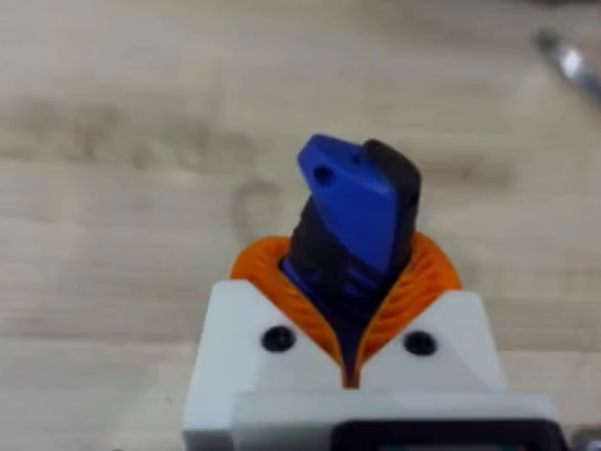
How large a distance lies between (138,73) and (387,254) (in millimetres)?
300

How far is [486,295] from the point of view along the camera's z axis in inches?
15.41

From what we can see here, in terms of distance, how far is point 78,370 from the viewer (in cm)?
37.7

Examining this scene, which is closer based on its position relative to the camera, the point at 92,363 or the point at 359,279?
the point at 359,279

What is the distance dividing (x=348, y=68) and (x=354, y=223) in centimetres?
26.1

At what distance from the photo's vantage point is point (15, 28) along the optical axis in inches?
14.50

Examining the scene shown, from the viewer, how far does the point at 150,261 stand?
14.91 inches

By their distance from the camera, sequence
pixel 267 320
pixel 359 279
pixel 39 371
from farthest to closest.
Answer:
pixel 39 371 → pixel 359 279 → pixel 267 320

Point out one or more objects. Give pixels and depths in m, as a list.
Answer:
- screwdriver (352, 232): 0.155 m

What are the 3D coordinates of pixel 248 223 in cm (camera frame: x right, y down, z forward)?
(-4.2, -0.2, 38.1)

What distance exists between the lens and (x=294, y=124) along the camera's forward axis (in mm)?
380

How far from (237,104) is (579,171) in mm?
305

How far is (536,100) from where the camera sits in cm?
38.6

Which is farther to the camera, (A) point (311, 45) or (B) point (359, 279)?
(A) point (311, 45)

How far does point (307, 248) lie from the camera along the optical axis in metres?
0.164

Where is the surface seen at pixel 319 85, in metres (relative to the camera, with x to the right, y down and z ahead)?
(0.016, -0.116, 0.379)

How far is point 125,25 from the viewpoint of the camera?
371 mm

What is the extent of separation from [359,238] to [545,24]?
0.349m
